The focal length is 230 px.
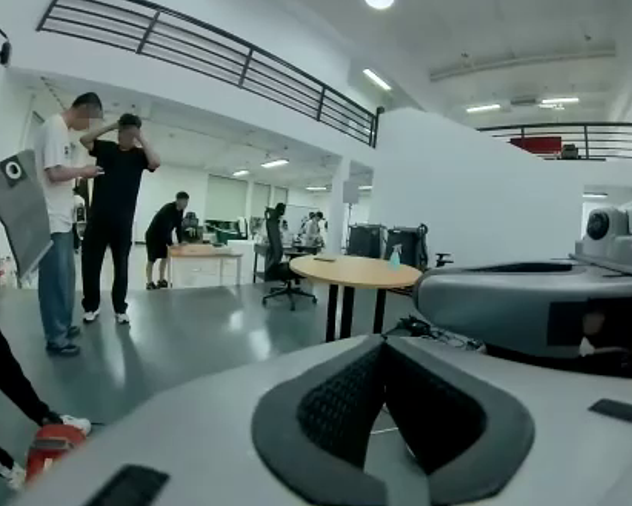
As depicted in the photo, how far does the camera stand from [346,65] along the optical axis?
4077mm

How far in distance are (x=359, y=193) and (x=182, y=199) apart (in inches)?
112.26

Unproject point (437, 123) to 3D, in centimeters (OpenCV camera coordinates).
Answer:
(219.8, -245.4, 352.4)

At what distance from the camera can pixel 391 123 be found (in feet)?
14.207

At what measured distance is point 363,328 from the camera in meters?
2.346

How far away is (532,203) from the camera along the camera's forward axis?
242.7 cm

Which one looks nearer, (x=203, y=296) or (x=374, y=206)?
(x=203, y=296)

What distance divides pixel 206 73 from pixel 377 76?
4.083 meters

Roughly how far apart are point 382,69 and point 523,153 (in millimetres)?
3896

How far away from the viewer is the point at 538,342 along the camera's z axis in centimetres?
6.3

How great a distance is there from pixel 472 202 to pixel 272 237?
3.117 metres

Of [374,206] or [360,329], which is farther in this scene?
[374,206]

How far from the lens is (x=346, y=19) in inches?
138.41

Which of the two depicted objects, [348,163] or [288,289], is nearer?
[288,289]

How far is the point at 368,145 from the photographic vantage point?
475.0cm

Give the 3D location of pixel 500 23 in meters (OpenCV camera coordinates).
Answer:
(3.692, -5.062, 2.496)

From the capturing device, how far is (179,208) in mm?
3515

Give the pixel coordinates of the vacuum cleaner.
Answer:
(51, 446)
